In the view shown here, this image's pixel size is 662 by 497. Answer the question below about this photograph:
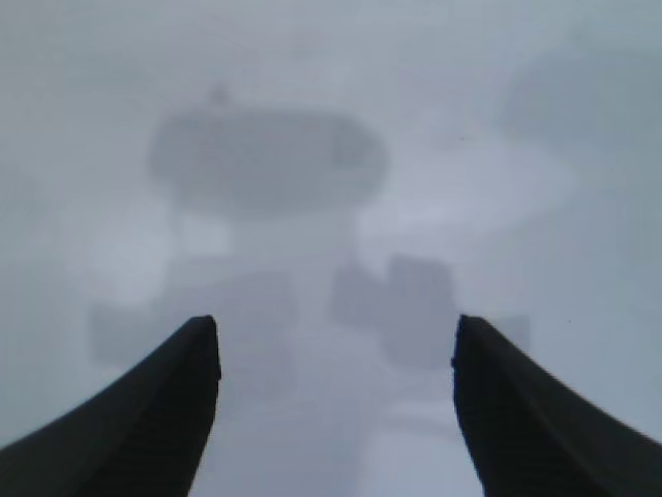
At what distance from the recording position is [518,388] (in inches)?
3.50

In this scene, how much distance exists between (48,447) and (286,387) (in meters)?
0.07

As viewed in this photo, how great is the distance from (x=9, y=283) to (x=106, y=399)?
7.5cm

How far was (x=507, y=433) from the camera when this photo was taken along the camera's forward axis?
0.09 metres

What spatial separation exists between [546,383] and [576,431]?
0.01 metres

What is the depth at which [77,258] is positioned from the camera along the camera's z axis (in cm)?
14.1

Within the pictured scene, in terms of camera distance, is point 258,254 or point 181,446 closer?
point 181,446

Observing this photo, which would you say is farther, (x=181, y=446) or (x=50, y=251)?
(x=50, y=251)

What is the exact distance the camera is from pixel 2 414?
0.14 metres

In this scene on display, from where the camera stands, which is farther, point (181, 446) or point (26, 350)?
point (26, 350)

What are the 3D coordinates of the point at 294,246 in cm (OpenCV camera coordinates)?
(-1.1, 0.3, 13.9)

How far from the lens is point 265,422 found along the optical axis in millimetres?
140

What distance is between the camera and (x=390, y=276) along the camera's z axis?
0.14 m

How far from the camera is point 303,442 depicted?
0.459 feet

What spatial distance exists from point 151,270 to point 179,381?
0.165 feet

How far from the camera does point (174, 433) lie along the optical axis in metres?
0.10

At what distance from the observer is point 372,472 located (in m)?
0.14

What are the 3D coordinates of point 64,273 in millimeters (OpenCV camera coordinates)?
(-71, 10, 141)

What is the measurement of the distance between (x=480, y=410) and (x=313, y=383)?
0.05 metres

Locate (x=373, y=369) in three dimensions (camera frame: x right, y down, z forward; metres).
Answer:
(0.009, 0.035, 0.139)

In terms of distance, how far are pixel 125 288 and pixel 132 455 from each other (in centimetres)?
7.1
